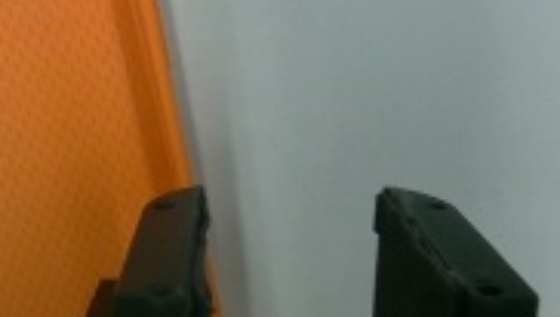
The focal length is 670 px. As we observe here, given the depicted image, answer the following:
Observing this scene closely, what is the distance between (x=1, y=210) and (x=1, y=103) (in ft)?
0.066

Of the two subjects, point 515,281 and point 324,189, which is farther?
point 324,189

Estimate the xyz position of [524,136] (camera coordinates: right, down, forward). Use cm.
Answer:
(5.5, -0.5, 15.4)

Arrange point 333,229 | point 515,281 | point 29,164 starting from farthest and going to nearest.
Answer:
1. point 333,229
2. point 29,164
3. point 515,281

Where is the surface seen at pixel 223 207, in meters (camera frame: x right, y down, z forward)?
(-0.012, 0.010, 0.137)

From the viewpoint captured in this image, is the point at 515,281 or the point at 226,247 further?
the point at 226,247

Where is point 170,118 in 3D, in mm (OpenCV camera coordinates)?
(-20, -7, 120)

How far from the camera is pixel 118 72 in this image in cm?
12.6

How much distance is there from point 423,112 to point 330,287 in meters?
0.043

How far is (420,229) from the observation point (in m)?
0.088

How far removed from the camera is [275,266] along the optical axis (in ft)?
0.464

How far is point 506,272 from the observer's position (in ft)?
0.252

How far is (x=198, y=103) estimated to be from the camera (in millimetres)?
133

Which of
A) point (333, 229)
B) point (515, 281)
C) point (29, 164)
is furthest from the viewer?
point (333, 229)

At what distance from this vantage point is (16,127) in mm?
122

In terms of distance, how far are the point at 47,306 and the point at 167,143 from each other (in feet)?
0.132

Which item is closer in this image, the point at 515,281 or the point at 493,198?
the point at 515,281

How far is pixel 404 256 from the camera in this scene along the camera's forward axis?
0.292ft

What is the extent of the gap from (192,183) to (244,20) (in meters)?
0.034

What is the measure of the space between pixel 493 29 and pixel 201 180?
7.1cm

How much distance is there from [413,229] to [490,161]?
0.071 m

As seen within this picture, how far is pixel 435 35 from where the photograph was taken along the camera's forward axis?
0.476 ft

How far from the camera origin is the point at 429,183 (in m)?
0.150
